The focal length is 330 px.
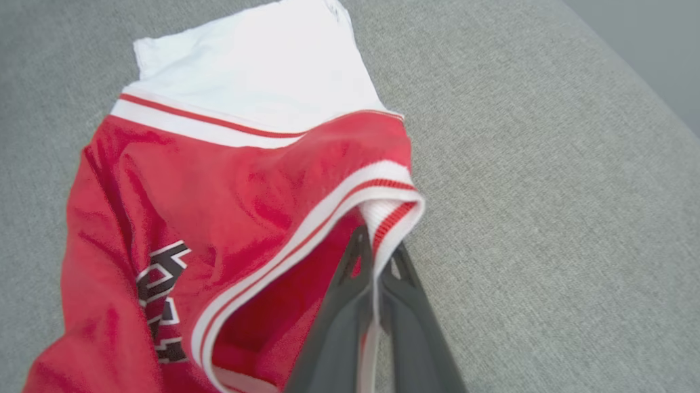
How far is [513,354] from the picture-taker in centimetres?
16.1

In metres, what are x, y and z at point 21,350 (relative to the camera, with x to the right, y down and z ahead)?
(-0.175, 0.082, 0.173)

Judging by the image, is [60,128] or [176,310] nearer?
[176,310]

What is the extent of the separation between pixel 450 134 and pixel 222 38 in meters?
0.15

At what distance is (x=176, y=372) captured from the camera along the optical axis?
0.16 m

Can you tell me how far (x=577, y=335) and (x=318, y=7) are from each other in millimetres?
247

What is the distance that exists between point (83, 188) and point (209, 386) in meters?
0.12

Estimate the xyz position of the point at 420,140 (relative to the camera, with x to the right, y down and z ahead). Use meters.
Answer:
(0.042, -0.033, 0.195)

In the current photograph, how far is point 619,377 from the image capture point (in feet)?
0.52

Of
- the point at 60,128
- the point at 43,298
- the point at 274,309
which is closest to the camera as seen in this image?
the point at 274,309

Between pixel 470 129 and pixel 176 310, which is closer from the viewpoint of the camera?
pixel 176 310

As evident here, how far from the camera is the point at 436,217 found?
0.593 feet

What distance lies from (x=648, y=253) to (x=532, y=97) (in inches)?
4.54

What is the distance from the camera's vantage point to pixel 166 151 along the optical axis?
18.2cm

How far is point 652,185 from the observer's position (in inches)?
7.78

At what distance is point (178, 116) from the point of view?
0.624 feet

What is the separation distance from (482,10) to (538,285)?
0.19 meters

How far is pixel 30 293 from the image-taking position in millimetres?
179

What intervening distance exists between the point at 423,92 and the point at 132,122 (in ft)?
0.55

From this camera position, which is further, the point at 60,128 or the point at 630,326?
the point at 60,128

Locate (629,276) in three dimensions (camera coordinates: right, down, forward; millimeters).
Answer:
(156, 45, 175)

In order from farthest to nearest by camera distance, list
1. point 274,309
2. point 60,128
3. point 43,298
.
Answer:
1. point 60,128
2. point 43,298
3. point 274,309

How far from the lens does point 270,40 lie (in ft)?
0.69
